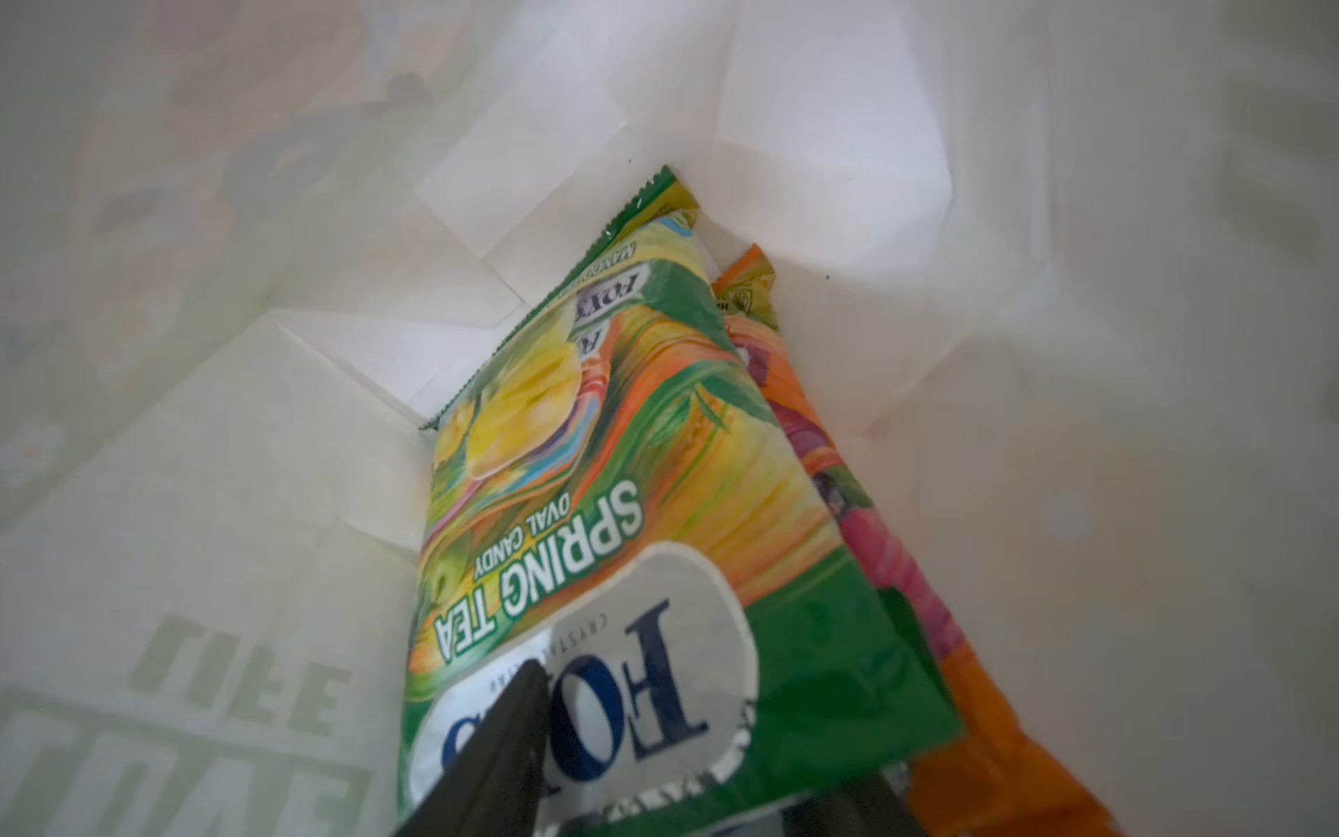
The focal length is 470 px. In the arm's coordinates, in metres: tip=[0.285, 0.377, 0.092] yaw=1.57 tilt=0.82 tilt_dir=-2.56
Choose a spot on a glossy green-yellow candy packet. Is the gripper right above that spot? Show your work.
Glossy green-yellow candy packet: at (616, 448)
Going straight down, the gripper lands at: (654, 682)
Offset right in the image ≈ -0.005 m
Offset up in the image ≈ 0.044 m
Image right, in the arm's axes = (cos(yaw), sin(yaw)) = (cos(1.57), sin(1.57)) = (0.001, 1.000)
Image up, in the arm's axes = (-sin(yaw), cos(yaw)) = (-1.000, 0.001)
Move = offset right × image right + offset up × image up = -0.005 × (0.001, 1.000) + 0.044 × (-1.000, 0.001) = (-0.044, -0.005) m
Target = tip + move = (0.285, 0.377) + (-0.044, -0.005) = (0.241, 0.372) m
Length of the move = √((-0.044)² + (-0.005)²) = 0.044 m
Lined up (within 0.02 m)? 0.044 ≥ 0.02, so no
